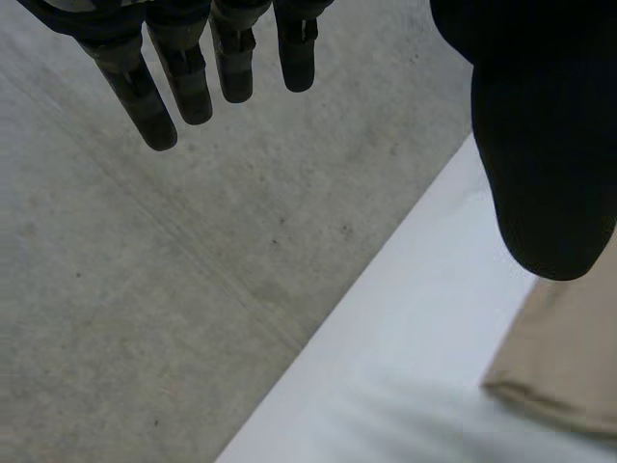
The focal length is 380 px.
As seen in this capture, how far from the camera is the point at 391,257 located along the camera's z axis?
2.061ft

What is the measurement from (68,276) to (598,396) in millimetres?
574

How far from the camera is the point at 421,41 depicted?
85.2 cm

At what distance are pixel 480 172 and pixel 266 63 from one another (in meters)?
0.421

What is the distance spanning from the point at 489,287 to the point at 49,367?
0.534 metres

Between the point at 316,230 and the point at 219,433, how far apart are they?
351mm

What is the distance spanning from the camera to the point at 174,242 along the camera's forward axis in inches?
22.49

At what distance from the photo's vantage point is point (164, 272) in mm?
558

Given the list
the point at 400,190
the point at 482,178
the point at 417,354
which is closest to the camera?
the point at 417,354

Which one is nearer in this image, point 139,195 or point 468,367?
point 468,367

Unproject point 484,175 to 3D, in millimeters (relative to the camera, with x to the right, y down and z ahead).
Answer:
(271, -93, 584)

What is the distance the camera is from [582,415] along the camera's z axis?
206 millimetres

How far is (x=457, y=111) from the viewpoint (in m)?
0.856

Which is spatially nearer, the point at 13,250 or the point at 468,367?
the point at 468,367

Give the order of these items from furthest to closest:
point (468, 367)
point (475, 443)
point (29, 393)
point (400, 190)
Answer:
1. point (400, 190)
2. point (29, 393)
3. point (468, 367)
4. point (475, 443)

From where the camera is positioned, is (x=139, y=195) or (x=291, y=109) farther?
(x=291, y=109)

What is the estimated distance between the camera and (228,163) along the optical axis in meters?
0.626

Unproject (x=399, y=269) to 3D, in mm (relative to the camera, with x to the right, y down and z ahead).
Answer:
(132, 51, 556)

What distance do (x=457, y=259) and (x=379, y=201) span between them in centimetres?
30.5

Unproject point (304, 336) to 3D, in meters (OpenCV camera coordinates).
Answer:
(-0.009, 0.166, 0.621)

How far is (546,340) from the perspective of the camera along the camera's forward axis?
10.27 inches

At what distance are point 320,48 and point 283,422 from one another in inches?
26.01

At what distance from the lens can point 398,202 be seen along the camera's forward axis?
74.5 cm
